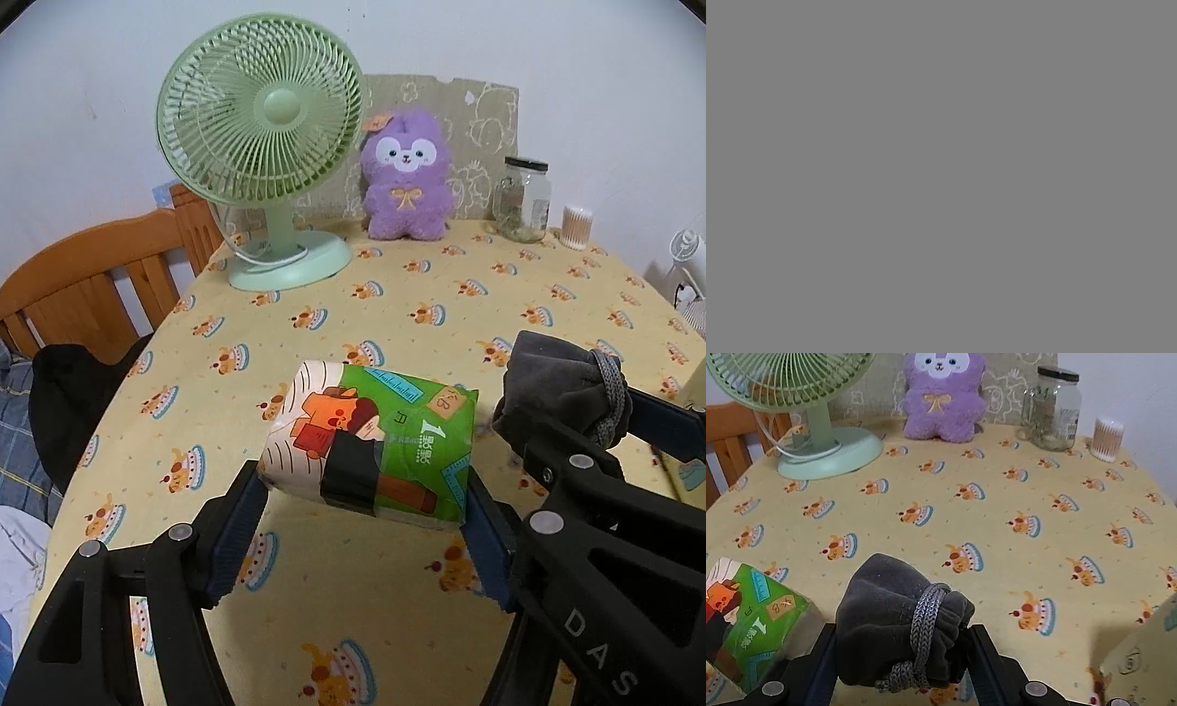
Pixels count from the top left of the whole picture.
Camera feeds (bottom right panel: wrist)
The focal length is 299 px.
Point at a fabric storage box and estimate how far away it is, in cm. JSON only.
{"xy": [1147, 653], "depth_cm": 10.9}
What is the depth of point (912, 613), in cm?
10.3
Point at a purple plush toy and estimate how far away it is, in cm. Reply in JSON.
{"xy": [942, 383], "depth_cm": 40.7}
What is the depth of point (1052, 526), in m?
0.29
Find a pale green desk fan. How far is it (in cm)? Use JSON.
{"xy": [795, 368], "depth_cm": 26.4}
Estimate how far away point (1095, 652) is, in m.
0.18
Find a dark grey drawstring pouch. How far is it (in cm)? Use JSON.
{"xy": [896, 624], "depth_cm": 10.2}
